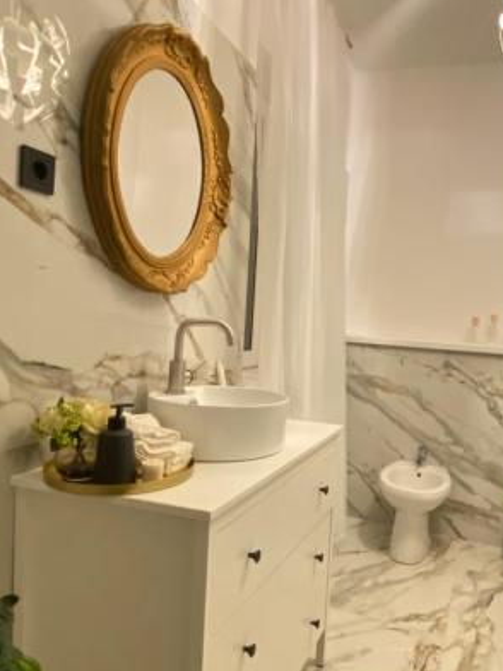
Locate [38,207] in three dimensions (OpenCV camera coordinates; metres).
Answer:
(-0.44, -0.27, 1.28)

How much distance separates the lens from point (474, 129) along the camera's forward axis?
2938 mm

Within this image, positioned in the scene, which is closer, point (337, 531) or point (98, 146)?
point (98, 146)

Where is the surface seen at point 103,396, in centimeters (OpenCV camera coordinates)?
(-36, 16, 148)

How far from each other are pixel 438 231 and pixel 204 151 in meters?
1.71

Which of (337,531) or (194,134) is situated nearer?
(194,134)

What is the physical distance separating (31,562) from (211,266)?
1023 mm

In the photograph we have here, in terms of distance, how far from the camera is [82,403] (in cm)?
123

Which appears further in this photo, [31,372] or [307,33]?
[307,33]

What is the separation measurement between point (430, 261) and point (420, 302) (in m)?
0.24

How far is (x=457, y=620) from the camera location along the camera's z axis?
2104mm

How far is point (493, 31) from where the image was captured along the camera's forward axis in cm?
259

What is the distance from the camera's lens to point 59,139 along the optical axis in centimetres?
133

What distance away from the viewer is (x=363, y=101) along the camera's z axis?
3.19 meters

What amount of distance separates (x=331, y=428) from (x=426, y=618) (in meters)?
1.03

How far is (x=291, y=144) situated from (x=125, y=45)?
87cm

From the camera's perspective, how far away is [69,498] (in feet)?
3.92

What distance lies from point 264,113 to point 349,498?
6.90ft

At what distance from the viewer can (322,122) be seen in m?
2.51

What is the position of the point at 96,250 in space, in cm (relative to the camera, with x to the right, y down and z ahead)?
(-36, -20, 143)

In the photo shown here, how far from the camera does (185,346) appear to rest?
1763mm

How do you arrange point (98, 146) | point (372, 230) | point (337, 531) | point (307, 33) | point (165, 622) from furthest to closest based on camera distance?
point (372, 230)
point (337, 531)
point (307, 33)
point (98, 146)
point (165, 622)

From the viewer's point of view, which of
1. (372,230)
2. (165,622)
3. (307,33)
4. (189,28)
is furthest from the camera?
(372,230)
